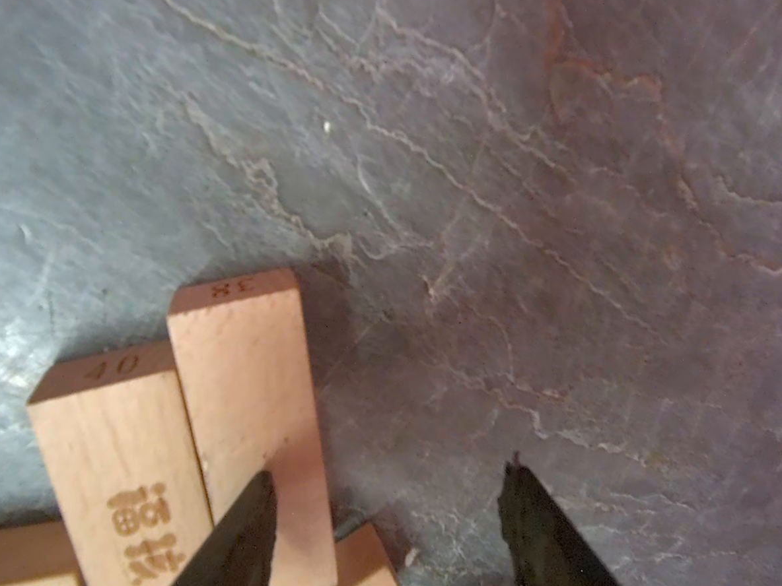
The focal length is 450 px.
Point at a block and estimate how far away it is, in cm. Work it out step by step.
Location: (236, 321)
Endpoints: (199, 455), (318, 432)
Apparent size = sqrt((318 - 199)^2 + (455 - 432)^2) = 121 px
True size: about 2.5 cm
Distance = focal length * true size / apparent size = 450 * 2.5 / 121 = 9.3 cm
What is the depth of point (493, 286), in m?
0.123
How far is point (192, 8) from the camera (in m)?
0.084
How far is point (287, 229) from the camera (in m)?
0.100
